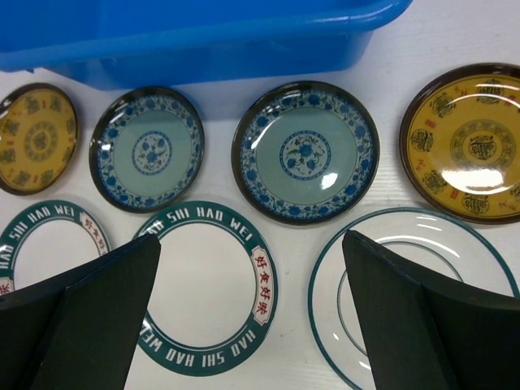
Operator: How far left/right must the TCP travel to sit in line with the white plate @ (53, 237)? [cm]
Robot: Roughly 25.9 centimeters left.
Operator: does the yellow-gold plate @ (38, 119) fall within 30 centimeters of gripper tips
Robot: no
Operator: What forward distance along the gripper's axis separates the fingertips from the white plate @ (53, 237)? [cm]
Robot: The white plate @ (53, 237) is 14.0 centimeters ahead.
